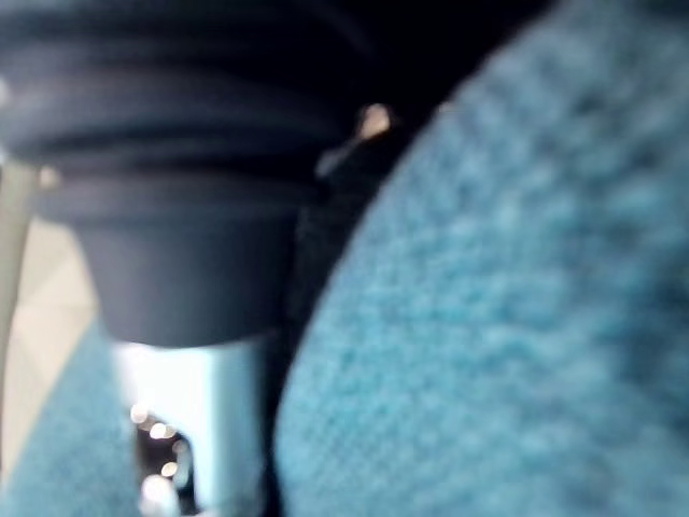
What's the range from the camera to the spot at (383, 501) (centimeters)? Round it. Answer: approximately 8 centimeters
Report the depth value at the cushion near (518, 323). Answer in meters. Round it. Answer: approximately 0.03 meters
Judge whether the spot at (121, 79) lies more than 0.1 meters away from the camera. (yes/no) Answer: no
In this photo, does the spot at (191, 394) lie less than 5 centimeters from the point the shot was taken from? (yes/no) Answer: no
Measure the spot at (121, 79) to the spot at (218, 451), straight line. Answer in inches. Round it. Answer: approximately 4 inches
